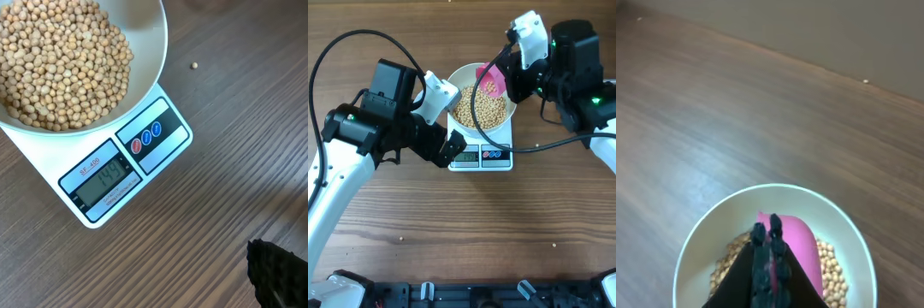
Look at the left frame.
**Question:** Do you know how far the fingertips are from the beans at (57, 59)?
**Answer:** I'd put it at 18.9 cm.

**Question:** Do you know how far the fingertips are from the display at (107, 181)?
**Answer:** I'd put it at 18.0 cm.

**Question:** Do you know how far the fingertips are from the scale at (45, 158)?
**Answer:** I'd put it at 18.1 cm.

